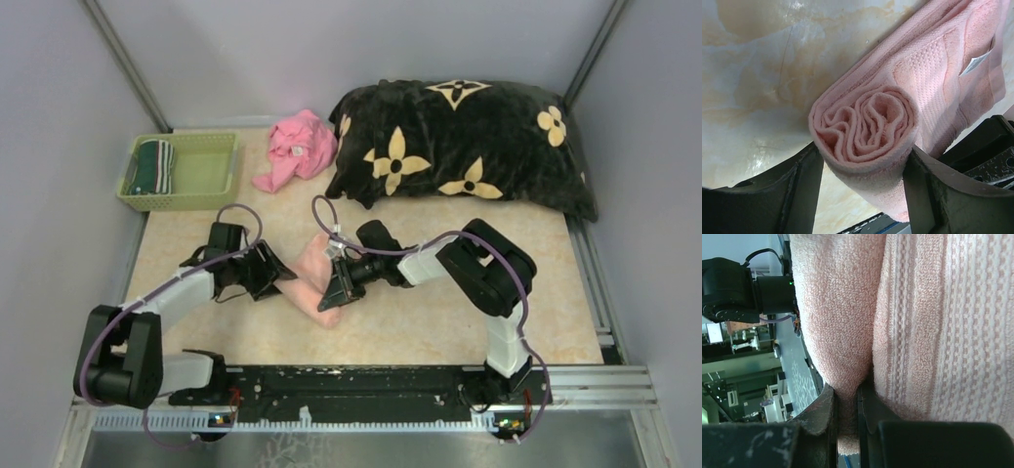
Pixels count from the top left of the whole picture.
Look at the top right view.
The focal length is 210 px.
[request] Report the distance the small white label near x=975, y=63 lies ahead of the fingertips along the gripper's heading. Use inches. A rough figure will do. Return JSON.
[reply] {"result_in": 4}
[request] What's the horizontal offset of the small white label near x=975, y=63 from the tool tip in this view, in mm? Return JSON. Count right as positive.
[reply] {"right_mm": 111}
